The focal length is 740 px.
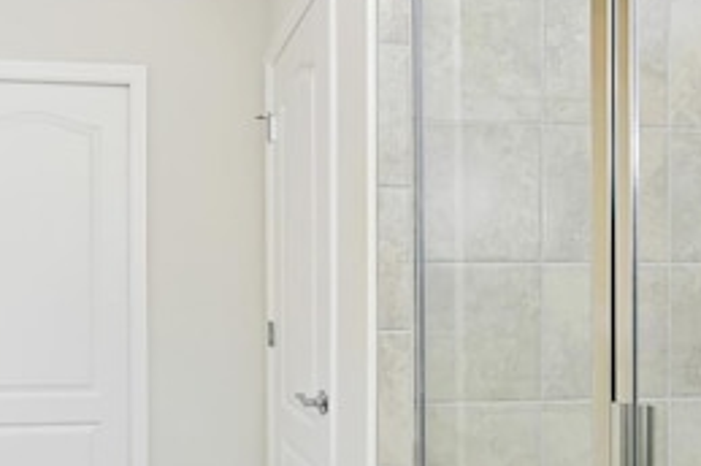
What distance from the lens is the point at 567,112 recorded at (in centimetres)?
139

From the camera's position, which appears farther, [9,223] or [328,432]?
[9,223]

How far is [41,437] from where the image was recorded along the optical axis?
2.63 m

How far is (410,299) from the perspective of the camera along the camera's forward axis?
1688 mm

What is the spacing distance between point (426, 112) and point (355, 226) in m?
0.29

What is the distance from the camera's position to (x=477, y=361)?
1.59 metres

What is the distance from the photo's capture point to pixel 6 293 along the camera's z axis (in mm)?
2653

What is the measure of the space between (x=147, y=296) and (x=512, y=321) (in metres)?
1.66

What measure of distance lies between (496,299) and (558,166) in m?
0.30

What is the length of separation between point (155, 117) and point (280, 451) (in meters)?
1.36

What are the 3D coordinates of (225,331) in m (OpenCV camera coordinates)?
(-0.50, 0.40, 2.84)

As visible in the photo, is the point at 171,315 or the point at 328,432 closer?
the point at 328,432

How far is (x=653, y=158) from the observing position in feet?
4.67

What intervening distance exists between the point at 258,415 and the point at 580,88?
193cm

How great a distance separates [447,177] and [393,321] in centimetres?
33

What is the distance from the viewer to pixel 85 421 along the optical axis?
8.81ft

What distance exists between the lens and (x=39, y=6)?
2786mm

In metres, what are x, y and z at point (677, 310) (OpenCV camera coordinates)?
(0.60, 0.16, 1.49)

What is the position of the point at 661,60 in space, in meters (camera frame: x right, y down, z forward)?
(0.55, -0.30, 1.50)

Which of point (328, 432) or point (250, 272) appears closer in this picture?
point (328, 432)

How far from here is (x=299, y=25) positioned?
2389mm
